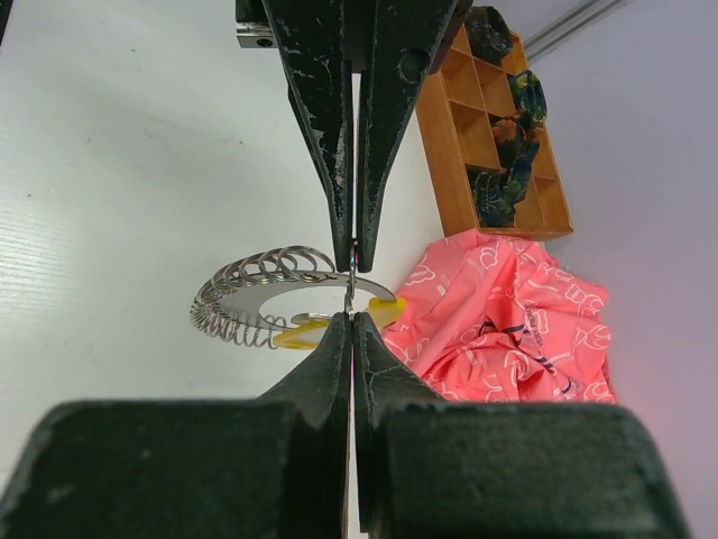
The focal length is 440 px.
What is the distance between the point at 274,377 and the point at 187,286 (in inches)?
3.99

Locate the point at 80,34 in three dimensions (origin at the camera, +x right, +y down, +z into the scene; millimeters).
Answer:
(-211, -180, 329)

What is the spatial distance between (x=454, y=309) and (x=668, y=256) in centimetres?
36.5

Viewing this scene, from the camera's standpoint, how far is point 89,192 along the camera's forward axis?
30.7 cm

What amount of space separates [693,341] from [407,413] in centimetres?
67.4

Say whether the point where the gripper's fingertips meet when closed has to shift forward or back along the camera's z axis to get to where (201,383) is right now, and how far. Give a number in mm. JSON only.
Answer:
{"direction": "forward", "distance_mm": 175}

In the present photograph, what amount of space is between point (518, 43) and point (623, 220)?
13.07 inches

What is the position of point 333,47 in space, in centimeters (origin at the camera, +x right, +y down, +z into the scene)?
(-0.6, -5.7, 11.0)

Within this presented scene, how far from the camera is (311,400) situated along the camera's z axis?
0.077m

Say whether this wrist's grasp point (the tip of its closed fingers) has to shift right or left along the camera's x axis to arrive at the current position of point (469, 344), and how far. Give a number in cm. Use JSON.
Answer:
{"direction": "right", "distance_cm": 12.3}

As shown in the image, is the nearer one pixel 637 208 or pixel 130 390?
pixel 130 390

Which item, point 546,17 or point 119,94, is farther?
point 546,17

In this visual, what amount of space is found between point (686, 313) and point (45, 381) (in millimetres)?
686

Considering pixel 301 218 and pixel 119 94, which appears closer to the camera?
pixel 119 94

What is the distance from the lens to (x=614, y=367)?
0.623 meters

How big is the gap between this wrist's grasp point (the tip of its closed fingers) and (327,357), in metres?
0.048

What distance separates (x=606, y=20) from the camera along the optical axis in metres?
0.705

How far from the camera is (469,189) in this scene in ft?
1.704

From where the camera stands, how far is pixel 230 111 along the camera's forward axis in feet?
1.299

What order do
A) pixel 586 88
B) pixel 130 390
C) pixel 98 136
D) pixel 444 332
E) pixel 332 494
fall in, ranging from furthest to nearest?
pixel 586 88, pixel 444 332, pixel 98 136, pixel 130 390, pixel 332 494

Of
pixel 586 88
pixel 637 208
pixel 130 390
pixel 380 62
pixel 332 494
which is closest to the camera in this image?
pixel 332 494

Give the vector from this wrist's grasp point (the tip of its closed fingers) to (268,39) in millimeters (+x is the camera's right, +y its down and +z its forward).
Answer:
(-32, -103, 13)

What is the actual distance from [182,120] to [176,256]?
118mm

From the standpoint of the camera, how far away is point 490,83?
2.117ft

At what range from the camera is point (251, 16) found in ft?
0.500

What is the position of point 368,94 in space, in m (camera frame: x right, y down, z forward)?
(0.003, -0.049, 0.121)

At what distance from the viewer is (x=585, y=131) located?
27.83 inches
